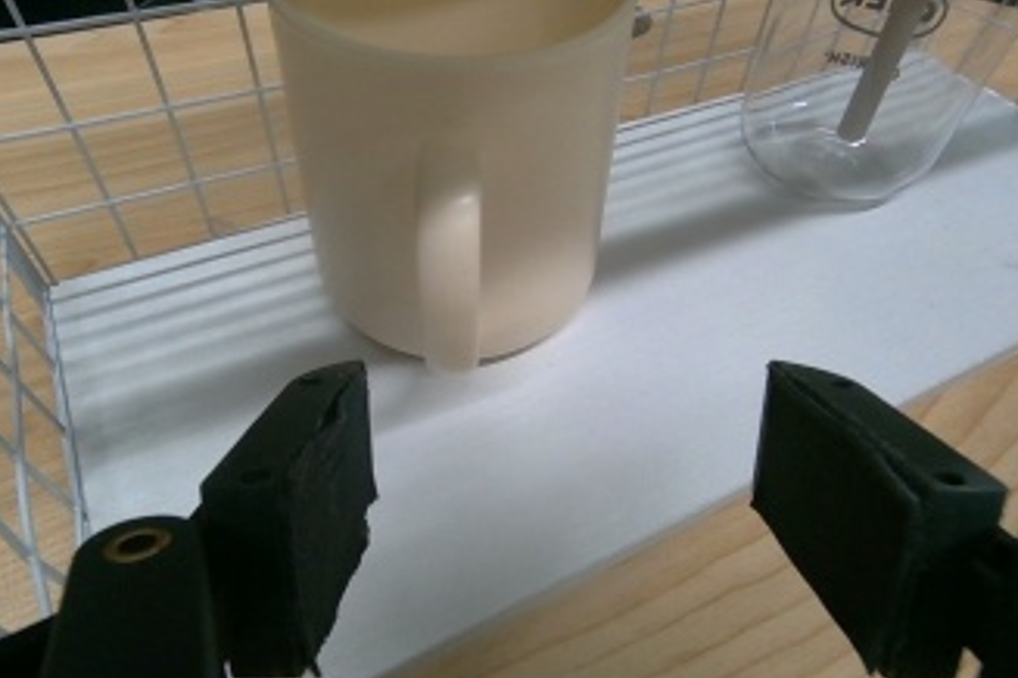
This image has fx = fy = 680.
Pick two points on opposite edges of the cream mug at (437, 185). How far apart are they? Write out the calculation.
True size ~ 7.3 cm
Edge pixels: (303, 185), (605, 185)
Apparent size = 605 - 303 = 302 px
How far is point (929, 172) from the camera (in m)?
0.27
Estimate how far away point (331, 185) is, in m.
0.15
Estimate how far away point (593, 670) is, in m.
0.16
